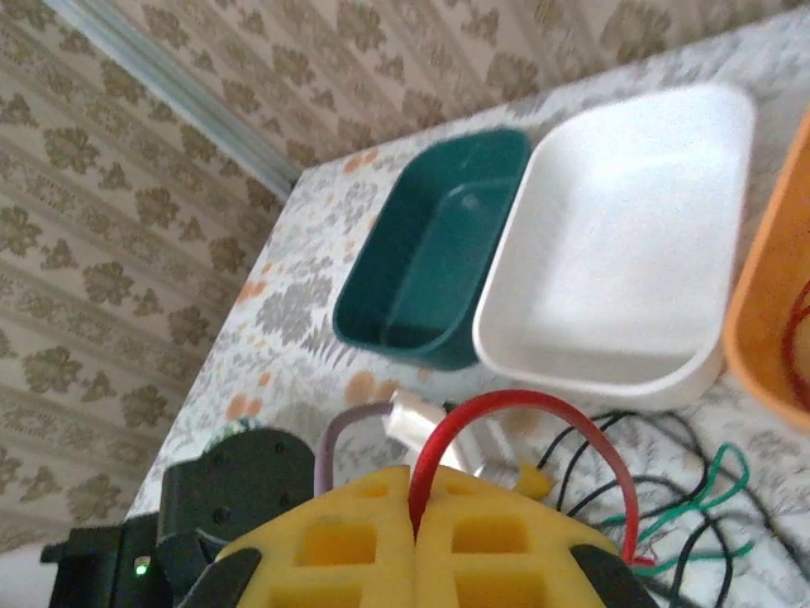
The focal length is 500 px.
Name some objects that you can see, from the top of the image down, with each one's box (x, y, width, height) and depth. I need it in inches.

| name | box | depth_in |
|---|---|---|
| white plastic container | [473, 84, 283, 324] | 15.6 |
| orange plastic container | [723, 109, 87, 323] | 11.2 |
| green plastic container | [333, 129, 197, 241] | 20.8 |
| green cable | [599, 443, 152, 99] | 11.1 |
| black cable | [567, 475, 134, 46] | 11.4 |
| black cable | [670, 516, 63, 92] | 10.8 |
| green cable | [633, 541, 121, 35] | 10.3 |

